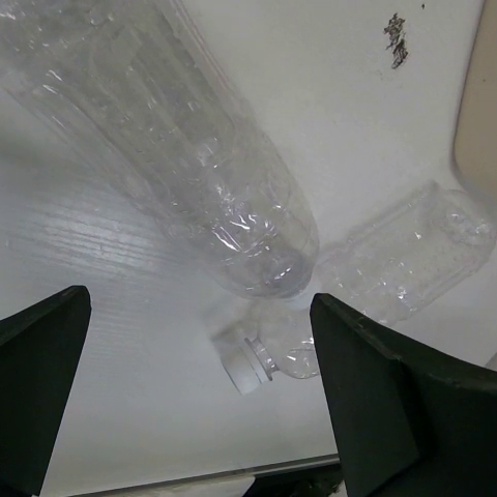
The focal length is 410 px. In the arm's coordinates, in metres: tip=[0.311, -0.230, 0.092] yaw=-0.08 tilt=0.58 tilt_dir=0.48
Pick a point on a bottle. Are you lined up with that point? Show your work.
Bottle: at (150, 113)
Where the gripper would land: (129, 211)
Offset right in the image ≈ 0.015 m
Offset up in the image ≈ 0.047 m
Image right, in the arm's axes = (cos(yaw), sin(yaw)) = (cos(-0.08), sin(-0.08)) = (0.997, -0.080)
Image up, in the arm's axes = (-sin(yaw), cos(yaw)) = (0.080, 0.997)
Move = offset right × image right + offset up × image up = 0.015 × (0.997, -0.080) + 0.047 × (0.080, 0.997) = (0.019, 0.046) m
New position = tip + move = (0.311, -0.230) + (0.019, 0.046) = (0.330, -0.184) m
Length of the move = √(0.019² + 0.046²) = 0.050 m
Lined up (within 0.02 m)? 0.050 ≥ 0.02, so no
